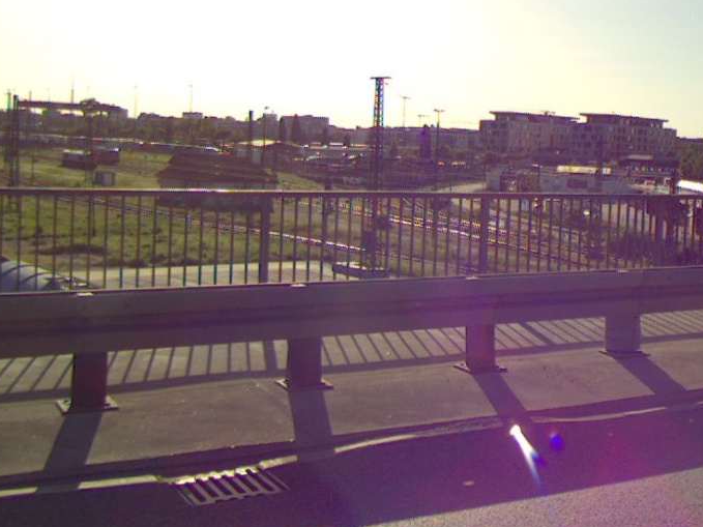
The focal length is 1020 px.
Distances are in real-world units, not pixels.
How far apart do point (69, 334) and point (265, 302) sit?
112 cm

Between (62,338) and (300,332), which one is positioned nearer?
(62,338)

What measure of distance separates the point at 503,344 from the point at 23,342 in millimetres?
3497

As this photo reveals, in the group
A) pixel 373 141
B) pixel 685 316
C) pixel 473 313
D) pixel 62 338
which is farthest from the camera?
pixel 373 141

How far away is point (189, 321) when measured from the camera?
590 centimetres

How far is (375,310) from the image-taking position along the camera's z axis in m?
6.44

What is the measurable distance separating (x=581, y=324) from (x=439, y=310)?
7.70 feet

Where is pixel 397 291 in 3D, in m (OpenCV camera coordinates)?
(0.30, 0.16, 6.49)

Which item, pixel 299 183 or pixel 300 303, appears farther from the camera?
pixel 299 183

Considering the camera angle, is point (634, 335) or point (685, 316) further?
point (685, 316)

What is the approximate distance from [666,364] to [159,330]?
3.70 m

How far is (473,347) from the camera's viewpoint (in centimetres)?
709

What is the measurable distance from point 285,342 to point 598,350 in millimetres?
2330

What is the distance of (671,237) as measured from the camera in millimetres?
11582

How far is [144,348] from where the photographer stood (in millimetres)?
7104

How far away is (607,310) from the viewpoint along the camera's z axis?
7.70 meters

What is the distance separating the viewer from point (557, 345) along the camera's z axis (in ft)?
25.4

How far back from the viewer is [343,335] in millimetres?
7791

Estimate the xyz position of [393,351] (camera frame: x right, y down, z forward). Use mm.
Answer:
(308, 592, 7244)

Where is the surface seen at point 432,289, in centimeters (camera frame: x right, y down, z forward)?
(53, 16, 661)

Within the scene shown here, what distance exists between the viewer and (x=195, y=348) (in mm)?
7255

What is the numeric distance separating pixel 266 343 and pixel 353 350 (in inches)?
28.6

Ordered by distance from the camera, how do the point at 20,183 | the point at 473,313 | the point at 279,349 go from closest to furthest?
the point at 473,313 → the point at 279,349 → the point at 20,183
